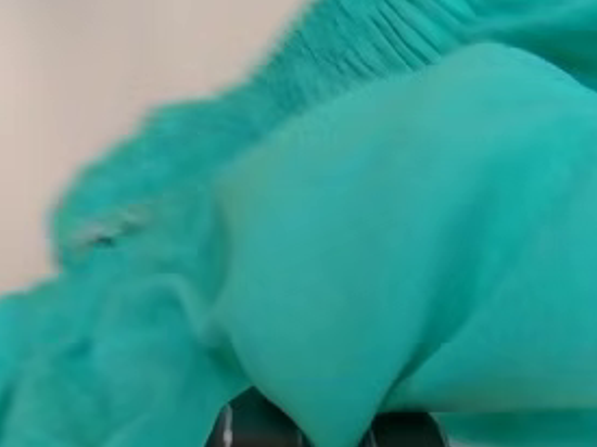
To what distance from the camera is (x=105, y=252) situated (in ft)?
0.617

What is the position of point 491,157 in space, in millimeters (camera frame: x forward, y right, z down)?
(83, 18, -6)

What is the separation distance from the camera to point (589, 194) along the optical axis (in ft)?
0.261

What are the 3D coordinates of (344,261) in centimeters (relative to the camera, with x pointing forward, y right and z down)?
(8.0, 0.4, 0.4)

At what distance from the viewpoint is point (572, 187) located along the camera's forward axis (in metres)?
0.080

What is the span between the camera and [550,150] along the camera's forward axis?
83mm

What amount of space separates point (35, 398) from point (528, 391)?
4.36 inches

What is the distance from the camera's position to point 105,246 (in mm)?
190

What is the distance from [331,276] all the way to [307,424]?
0.047 feet

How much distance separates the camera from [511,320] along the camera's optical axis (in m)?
0.079

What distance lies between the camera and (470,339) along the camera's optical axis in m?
0.079

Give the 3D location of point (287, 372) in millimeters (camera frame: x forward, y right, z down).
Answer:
(76, -1, 13)

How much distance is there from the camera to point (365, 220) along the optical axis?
83 mm

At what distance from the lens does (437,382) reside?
3.06 inches
